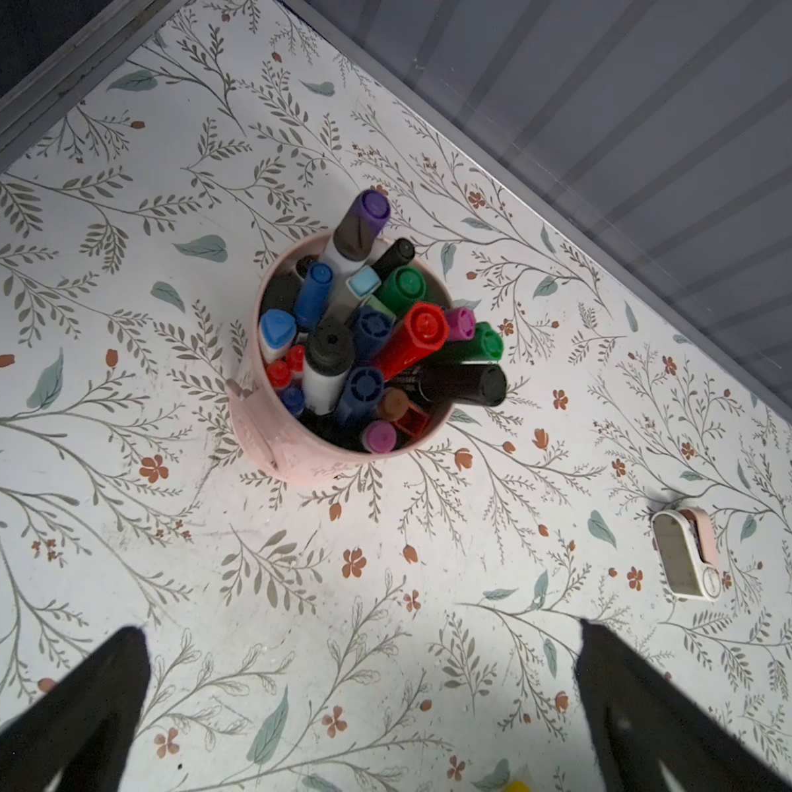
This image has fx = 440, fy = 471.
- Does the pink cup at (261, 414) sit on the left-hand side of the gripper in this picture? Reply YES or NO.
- YES
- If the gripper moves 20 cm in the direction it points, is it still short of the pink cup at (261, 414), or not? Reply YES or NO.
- NO
